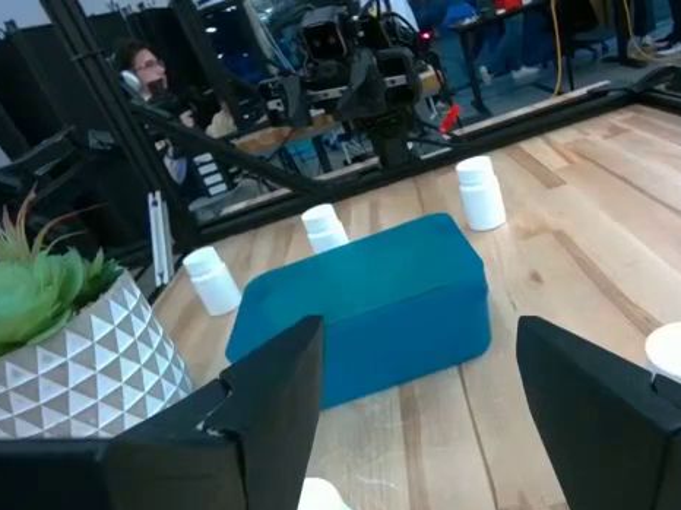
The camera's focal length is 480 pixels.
### If the only one of the bottle located at (211, 278) and the green plant left unmoved is the one nearest the lens, is the bottle located at (211, 278) left unmoved?
No.

### If this photo were printed on thin paper and viewed through the back against a light, would the bottle located at (211, 278) appear to the right or left of the green plant?
Left.

### A vertical line sweeps across the photo from left to right. Which does it reach last, the bottle located at (211, 278) or the green plant?
The bottle.

